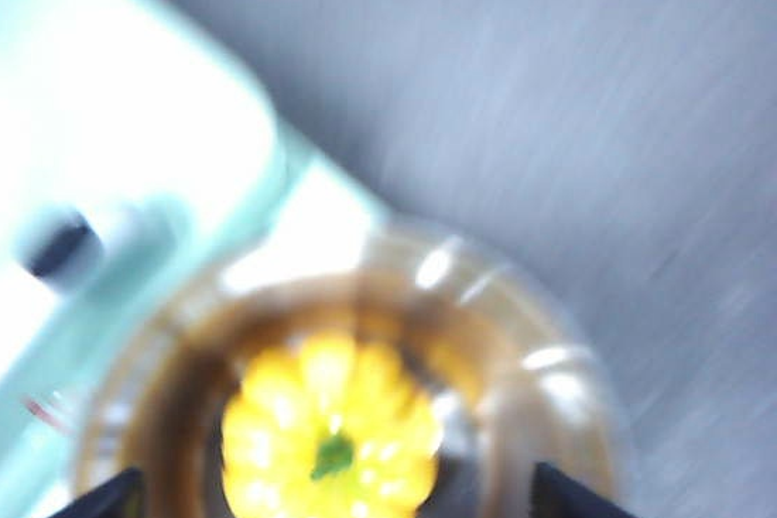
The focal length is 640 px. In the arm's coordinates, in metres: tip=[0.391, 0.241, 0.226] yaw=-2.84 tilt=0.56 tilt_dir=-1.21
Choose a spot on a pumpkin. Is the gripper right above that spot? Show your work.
Pumpkin: pixel (328, 465)
Spot straight below the gripper: (346, 474)
Gap right in the image: about -0.005 m
Gap up in the image: about 0.003 m
Image right, in the arm's axes = (cos(yaw), sin(yaw)) = (cos(-2.84), sin(-2.84)) = (-0.955, -0.297)
Image up, in the arm's axes = (-sin(yaw), cos(yaw)) = (0.297, -0.955)
Move = gap right * image right + gap up * image up = -0.005 * (-0.955, -0.297) + 0.003 * (0.297, -0.955) = (0.006, -0.001) m
Target = tip + move = (0.391, 0.241) + (0.006, -0.001) = (0.397, 0.240) m
Length of the move = sqrt(0.006^2 + (-0.001)^2) = 0.006 m
Lined up (within 0.02 m)? 0.006 < 0.02, so yes
